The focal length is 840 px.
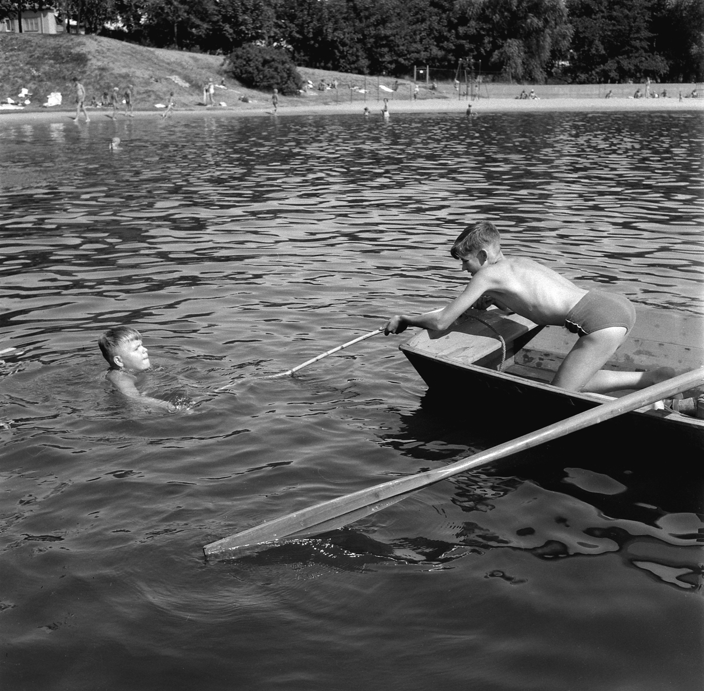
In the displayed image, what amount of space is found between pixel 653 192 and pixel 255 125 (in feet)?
88.8

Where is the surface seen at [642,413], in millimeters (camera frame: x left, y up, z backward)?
(-2054, -482, -5926)

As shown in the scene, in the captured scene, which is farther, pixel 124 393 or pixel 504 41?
pixel 504 41

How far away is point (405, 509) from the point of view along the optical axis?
586cm

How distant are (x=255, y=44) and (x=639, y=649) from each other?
66.5m

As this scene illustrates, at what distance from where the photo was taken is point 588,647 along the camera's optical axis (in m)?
4.38

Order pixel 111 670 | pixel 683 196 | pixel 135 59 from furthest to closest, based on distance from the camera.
pixel 135 59 > pixel 683 196 > pixel 111 670

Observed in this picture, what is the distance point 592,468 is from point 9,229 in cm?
1322

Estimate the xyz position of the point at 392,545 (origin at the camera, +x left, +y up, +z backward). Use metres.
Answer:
(-0.26, -1.29, -5.40)

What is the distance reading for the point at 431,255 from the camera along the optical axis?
1359cm

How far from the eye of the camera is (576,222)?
16.2 m

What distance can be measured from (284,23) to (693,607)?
233 feet

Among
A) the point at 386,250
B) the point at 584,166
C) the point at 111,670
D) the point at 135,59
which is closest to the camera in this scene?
the point at 111,670

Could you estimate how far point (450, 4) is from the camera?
7294 centimetres

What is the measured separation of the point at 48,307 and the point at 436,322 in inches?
229

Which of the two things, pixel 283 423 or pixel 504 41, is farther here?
pixel 504 41

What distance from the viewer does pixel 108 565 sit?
5.13m

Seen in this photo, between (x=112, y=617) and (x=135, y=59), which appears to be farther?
(x=135, y=59)

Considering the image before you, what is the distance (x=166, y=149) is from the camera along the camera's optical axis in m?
30.4

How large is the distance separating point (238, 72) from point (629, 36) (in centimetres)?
3377

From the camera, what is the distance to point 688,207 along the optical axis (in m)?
17.6

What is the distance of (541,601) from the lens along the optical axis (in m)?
4.77

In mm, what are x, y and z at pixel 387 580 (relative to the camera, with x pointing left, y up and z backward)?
(-212, -1400, -4992)
